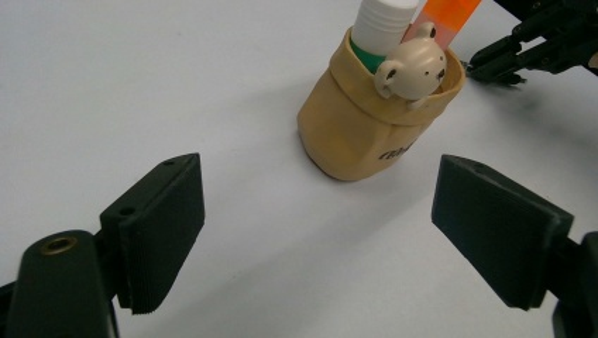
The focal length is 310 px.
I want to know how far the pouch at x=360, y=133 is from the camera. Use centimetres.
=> 17.1 cm
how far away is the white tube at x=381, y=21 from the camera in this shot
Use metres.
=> 0.143 m
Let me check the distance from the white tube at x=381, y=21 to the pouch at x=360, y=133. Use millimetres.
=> 57 mm
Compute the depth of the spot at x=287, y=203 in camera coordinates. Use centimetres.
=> 19.0 cm
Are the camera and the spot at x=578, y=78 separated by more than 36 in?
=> no
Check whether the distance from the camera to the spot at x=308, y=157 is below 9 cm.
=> no
